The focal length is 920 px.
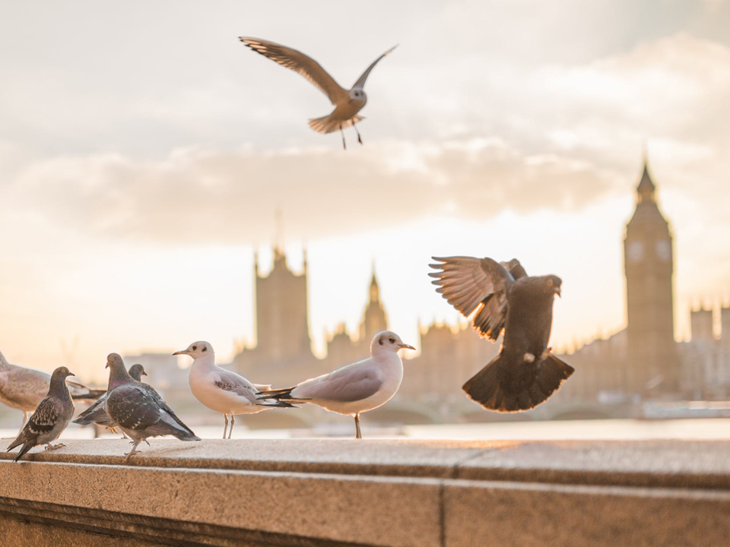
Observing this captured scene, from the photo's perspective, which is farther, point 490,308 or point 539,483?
point 490,308

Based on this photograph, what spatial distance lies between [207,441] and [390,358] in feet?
2.50

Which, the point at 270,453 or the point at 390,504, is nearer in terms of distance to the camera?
the point at 390,504

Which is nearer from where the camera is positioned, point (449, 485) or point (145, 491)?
point (449, 485)

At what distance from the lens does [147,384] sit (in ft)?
11.1

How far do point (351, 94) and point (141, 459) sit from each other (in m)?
2.00

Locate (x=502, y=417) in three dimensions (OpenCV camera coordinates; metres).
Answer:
(11.75, 12.34, 78.39)

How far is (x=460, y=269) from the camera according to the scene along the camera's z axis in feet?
10.3

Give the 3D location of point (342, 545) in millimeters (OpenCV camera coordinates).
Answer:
(-52, 633, 2143)

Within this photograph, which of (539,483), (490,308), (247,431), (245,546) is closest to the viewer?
(539,483)

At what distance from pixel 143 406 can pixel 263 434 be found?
60676 mm

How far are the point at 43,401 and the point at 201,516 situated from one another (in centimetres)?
140

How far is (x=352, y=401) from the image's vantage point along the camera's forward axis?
3515 mm

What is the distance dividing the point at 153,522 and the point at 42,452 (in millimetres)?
941

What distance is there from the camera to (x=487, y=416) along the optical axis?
238 feet

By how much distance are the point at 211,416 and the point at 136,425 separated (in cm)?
6764

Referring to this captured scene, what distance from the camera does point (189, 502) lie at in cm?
248

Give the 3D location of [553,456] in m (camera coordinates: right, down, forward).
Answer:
(0.40, 0.39, 1.95)

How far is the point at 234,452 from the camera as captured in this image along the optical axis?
2.64m

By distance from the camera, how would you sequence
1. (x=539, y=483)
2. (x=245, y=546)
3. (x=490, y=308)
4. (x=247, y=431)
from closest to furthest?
(x=539, y=483), (x=245, y=546), (x=490, y=308), (x=247, y=431)

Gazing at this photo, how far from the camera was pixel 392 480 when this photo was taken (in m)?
2.02

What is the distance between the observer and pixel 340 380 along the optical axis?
3.52m

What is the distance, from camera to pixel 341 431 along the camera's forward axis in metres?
54.4
